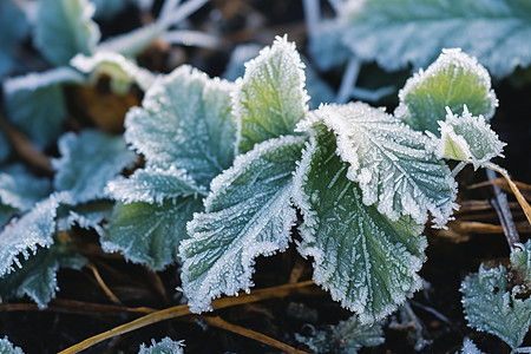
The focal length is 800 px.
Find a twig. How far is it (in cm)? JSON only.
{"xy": [103, 283], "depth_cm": 22.6}
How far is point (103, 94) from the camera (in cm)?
28.7
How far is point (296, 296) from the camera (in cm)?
22.3
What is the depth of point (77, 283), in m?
0.231
